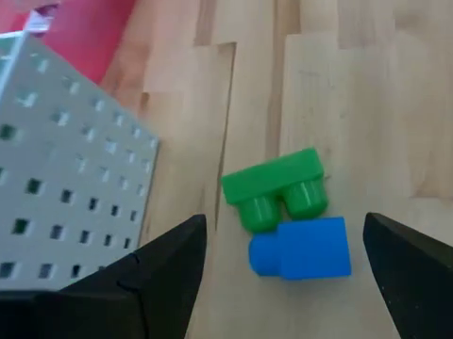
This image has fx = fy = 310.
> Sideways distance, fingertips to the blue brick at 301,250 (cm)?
1.3 cm to the right.
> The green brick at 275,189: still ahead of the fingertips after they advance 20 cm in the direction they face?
Nope.
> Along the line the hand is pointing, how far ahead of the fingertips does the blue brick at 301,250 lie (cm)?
Approx. 5.0 cm.
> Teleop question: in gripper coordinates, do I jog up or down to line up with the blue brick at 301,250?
Down.
